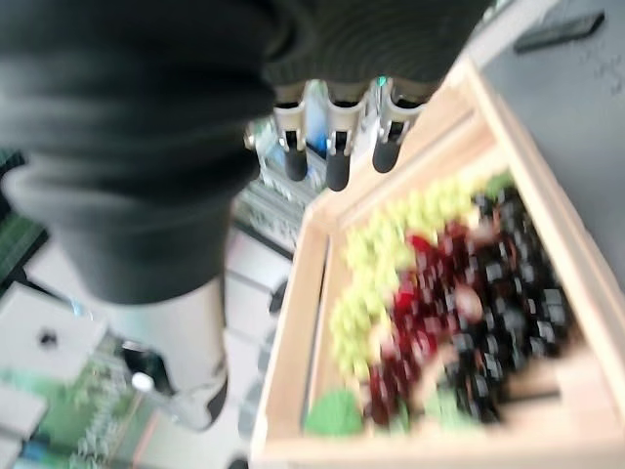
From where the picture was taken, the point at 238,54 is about 7.0 cm away.
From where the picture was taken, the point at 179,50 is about 6.2 cm away.
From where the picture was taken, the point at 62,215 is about 8.2 cm away.
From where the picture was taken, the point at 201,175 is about 8.6 cm away.
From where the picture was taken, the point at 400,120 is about 15.2 cm away.
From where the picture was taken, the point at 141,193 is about 8.1 cm away.
